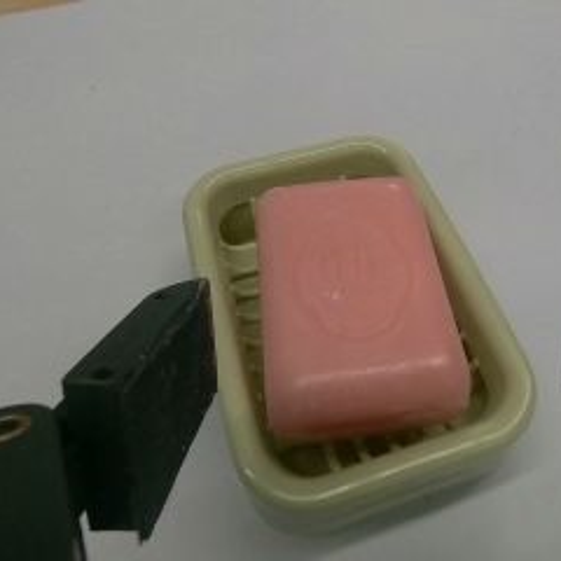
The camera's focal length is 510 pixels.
How wide must the gripper open to fit around the pink soap bar @ (365,358)?
[A] 5.1 cm [B] 2.9 cm
A

Depth reading at the pale green slatted soap dish @ (323,485)?
[A] 7.2 cm [B] 12.2 cm
B

